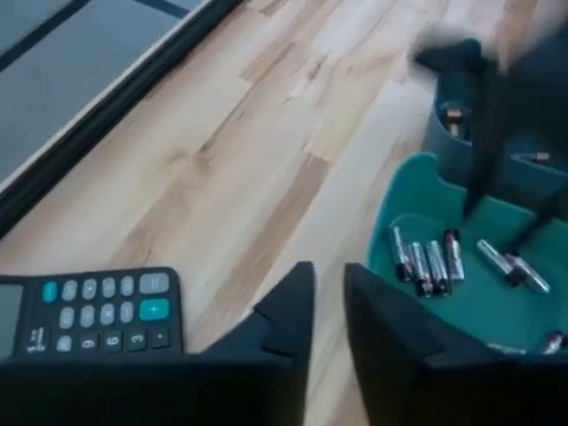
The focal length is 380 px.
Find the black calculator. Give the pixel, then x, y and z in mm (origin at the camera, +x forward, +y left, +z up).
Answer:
[68, 314], at (295, 165, -77)

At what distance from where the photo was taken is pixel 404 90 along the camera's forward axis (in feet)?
1.483

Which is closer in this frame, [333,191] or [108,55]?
[333,191]

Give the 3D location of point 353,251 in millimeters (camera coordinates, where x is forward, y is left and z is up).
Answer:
(353, -64, -36)

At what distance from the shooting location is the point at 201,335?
31.6 cm

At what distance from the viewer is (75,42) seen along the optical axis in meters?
1.749

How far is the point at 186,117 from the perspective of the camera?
424mm

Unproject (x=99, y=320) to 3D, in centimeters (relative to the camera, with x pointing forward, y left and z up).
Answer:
(29.8, 14.2, -8.3)

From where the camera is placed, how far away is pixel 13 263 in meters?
0.342

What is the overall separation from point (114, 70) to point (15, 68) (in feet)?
1.364

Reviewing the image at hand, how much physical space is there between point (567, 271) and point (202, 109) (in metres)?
0.397

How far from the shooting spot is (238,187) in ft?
1.258

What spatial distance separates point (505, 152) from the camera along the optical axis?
0.216 m

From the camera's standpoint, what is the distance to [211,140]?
0.411 m

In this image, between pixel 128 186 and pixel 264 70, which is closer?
pixel 128 186

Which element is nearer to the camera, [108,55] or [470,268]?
[470,268]

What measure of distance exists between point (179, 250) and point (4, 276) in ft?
0.433

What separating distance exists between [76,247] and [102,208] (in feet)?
0.141
